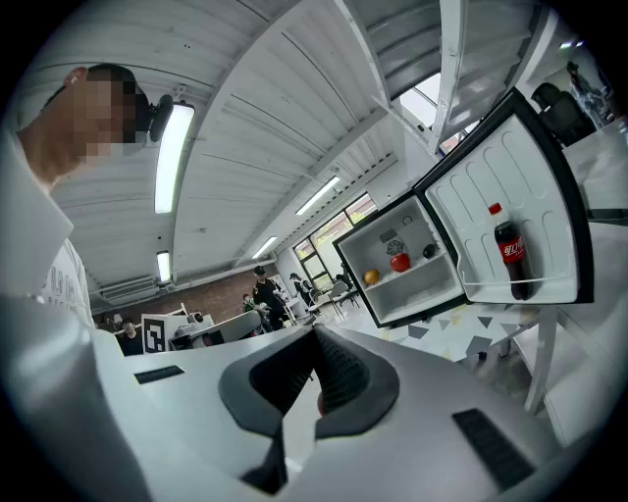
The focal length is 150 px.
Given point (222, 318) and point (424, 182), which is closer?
point (424, 182)

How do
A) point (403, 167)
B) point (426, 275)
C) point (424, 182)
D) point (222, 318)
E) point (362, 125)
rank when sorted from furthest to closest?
1. point (222, 318)
2. point (403, 167)
3. point (362, 125)
4. point (426, 275)
5. point (424, 182)

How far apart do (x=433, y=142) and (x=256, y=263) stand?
5.091 m

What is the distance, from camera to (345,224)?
4240mm

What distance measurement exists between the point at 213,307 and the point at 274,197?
3.578 m

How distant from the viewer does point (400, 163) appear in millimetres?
3223

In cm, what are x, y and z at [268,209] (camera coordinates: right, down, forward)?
(-101.3, -91.3, 314.3)

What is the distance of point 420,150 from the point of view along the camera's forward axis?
2.830 m

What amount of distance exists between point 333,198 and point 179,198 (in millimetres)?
3715

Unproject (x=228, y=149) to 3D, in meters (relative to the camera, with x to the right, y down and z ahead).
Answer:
(-1.031, -1.214, 1.430)

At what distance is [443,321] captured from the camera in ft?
1.359

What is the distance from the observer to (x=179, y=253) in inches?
101.62

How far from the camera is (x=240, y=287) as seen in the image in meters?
4.529

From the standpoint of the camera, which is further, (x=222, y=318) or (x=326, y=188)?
(x=222, y=318)

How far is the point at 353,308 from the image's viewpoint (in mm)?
3389

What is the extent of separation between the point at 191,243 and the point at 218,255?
1.144 metres

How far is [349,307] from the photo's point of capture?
135.80 inches

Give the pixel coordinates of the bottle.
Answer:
(512, 258)
